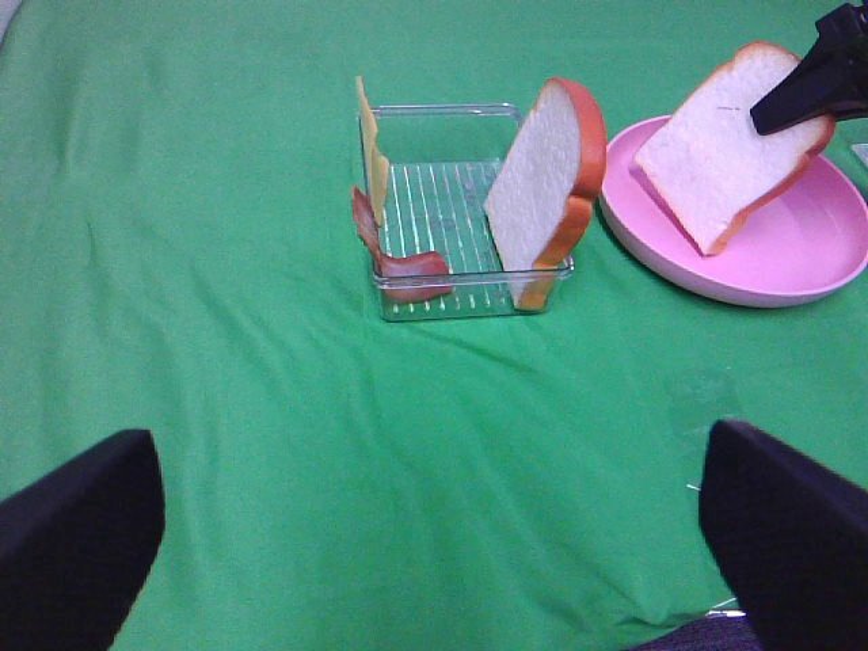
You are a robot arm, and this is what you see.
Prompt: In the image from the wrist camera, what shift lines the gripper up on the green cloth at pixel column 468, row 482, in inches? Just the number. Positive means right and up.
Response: [1.0, -6.6]

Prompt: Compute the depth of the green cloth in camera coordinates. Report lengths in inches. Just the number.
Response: 15.3

